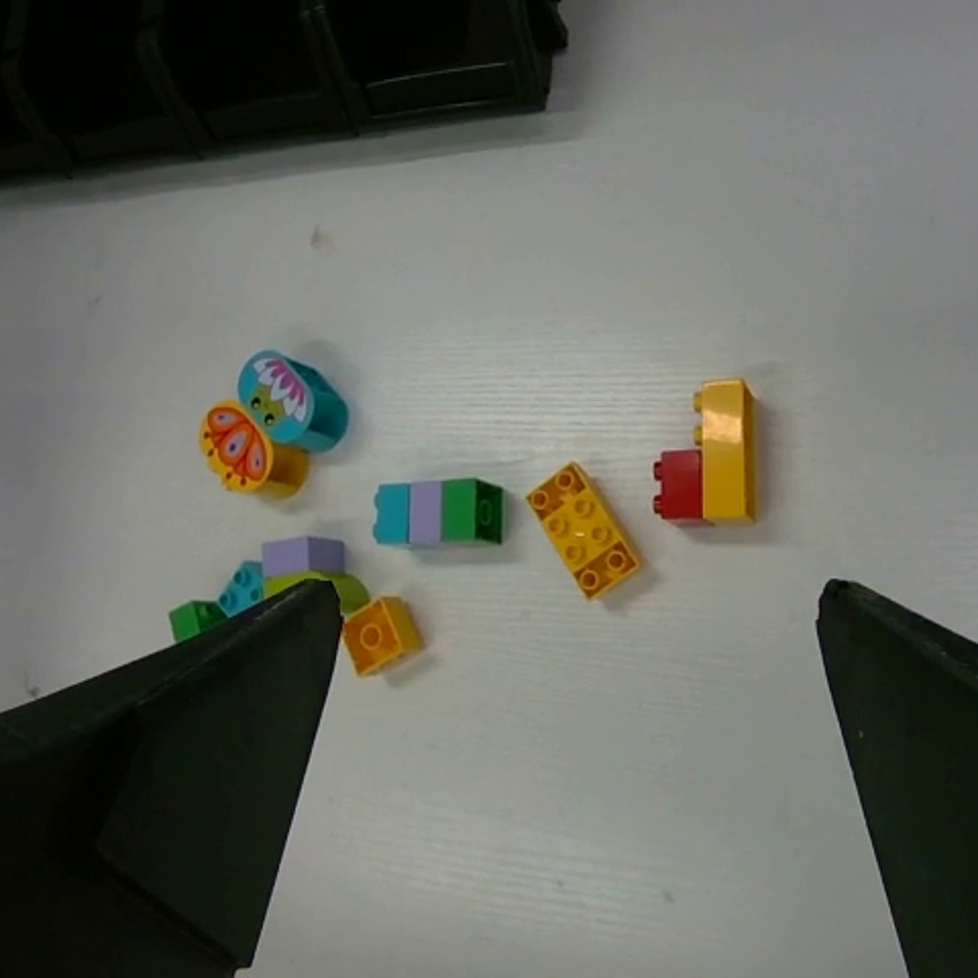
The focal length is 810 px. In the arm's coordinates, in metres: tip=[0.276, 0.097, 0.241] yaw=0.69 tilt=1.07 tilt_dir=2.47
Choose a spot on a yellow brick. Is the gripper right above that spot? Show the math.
Yellow brick: pixel (728, 437)
Going straight down, the gripper lands at: (761, 615)
Error right in the image ≈ -0.006 m
Error up in the image ≈ 0.078 m
Image right, in the arm's axes = (cos(yaw), sin(yaw)) = (cos(0.69), sin(0.69)) = (0.771, 0.637)
Image up, in the arm's axes = (-sin(yaw), cos(yaw)) = (-0.637, 0.771)
Move = error right · image right + error up · image up = -0.006 · (0.771, 0.637) + 0.078 · (-0.637, 0.771) = (-0.054, 0.056) m
New position = tip + move = (0.276, 0.097) + (-0.054, 0.056) = (0.222, 0.153) m
Length of the move = √((-0.054)² + 0.056²) = 0.078 m
Lined up (within 0.02 m)? 0.078 ≥ 0.02, so no
